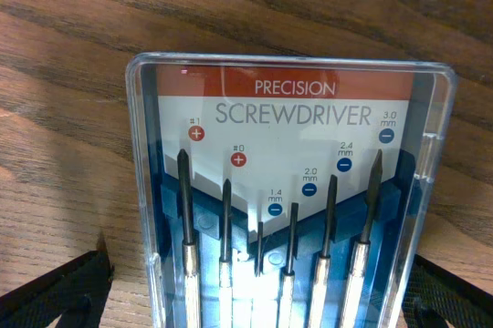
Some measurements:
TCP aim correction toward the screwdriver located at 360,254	right 32 mm; up 10 mm
